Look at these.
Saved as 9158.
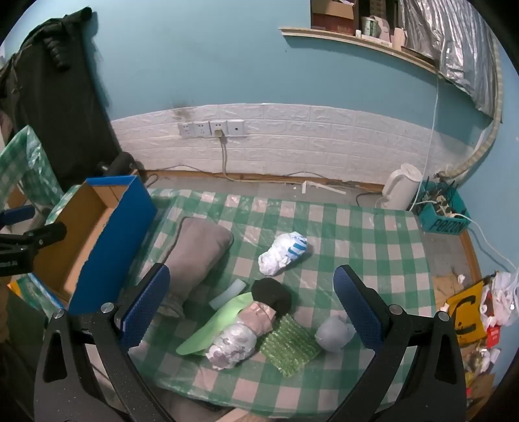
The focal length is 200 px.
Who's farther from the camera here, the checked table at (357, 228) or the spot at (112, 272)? checked table at (357, 228)
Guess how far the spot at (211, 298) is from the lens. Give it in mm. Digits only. 316
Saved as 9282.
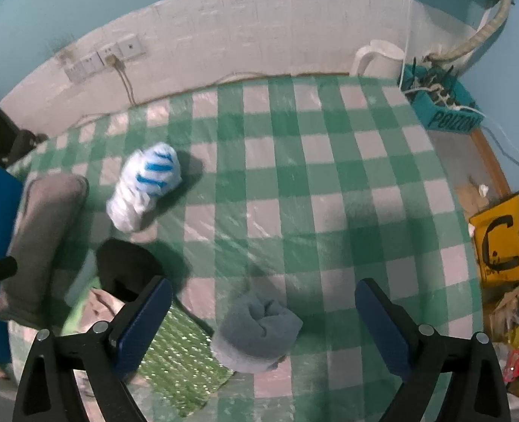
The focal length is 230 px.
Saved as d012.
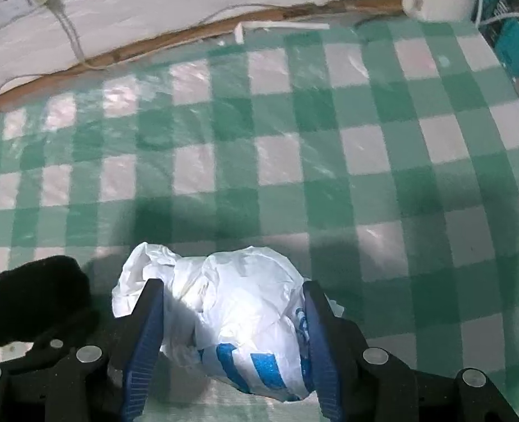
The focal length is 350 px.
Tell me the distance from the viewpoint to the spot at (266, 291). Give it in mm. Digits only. 110
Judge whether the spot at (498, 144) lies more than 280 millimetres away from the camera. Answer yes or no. No.
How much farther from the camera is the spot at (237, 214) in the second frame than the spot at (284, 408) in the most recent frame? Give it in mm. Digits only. 34
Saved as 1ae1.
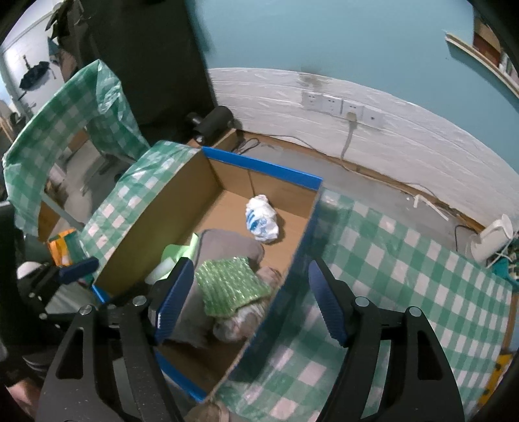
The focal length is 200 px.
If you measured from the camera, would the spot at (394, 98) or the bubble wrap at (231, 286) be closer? bubble wrap at (231, 286)
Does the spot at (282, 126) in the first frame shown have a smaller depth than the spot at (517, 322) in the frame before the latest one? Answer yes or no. No.
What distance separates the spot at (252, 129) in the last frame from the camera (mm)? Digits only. 1036
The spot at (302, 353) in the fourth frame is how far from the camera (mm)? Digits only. 220
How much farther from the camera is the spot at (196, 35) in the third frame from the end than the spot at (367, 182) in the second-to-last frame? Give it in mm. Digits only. 345
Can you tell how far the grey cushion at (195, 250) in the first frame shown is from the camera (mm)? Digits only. 328
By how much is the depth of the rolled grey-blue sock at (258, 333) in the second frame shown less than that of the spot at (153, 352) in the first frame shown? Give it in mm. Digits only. 109
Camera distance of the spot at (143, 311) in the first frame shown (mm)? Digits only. 74
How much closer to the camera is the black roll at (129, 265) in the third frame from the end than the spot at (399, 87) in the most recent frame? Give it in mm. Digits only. 290
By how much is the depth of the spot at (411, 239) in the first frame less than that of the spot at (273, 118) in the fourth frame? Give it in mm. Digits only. 567
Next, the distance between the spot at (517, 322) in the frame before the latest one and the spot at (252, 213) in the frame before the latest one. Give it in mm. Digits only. 192
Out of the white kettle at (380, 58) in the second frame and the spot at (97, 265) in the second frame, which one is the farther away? white kettle at (380, 58) in the second frame
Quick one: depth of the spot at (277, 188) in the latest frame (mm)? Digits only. 321
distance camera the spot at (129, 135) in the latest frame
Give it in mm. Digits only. 540
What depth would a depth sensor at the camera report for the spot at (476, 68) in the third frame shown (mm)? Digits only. 220
